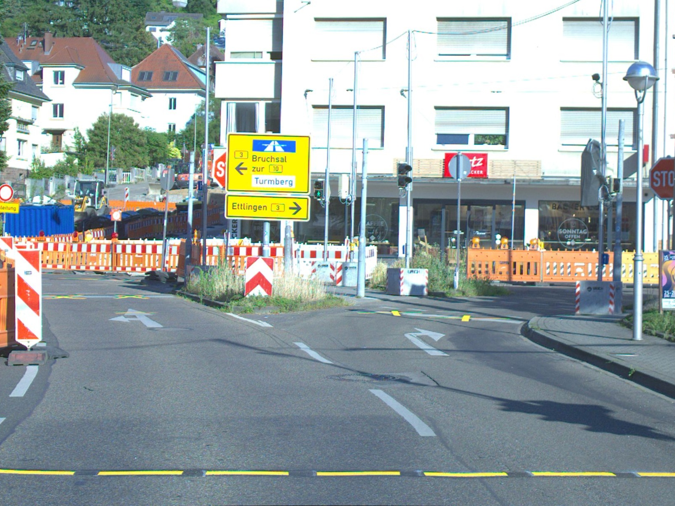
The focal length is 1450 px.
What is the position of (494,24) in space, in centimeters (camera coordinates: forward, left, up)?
(4882, -529, 766)

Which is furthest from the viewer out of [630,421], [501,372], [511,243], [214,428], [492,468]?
[511,243]

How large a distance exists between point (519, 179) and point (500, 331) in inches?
984

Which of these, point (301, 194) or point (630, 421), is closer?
point (630, 421)

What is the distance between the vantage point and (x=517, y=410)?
1260 centimetres

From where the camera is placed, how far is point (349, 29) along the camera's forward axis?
1956 inches

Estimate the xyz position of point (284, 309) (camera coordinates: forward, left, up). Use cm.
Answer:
(2650, 96, -102)

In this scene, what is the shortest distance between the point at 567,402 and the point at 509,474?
13.2 feet

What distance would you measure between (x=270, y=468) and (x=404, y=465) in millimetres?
882

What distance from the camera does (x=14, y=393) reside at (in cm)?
1322

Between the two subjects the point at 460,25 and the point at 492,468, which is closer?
the point at 492,468

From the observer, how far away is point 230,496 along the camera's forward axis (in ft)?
27.3

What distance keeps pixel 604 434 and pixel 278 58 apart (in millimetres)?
40783

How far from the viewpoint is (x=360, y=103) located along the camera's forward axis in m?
49.4

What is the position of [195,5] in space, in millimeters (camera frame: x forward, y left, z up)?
(43496, 4269, 7408)

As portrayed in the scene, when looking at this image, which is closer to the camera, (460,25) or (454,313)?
(454,313)

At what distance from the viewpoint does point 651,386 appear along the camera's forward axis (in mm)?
15091

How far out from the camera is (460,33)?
4903 centimetres

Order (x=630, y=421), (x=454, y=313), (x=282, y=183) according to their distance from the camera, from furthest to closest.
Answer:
(x=282, y=183), (x=454, y=313), (x=630, y=421)

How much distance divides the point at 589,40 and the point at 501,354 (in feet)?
103

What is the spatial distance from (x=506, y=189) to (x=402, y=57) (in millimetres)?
5693

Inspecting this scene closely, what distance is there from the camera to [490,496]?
27.8 feet

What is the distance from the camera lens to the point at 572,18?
1895 inches
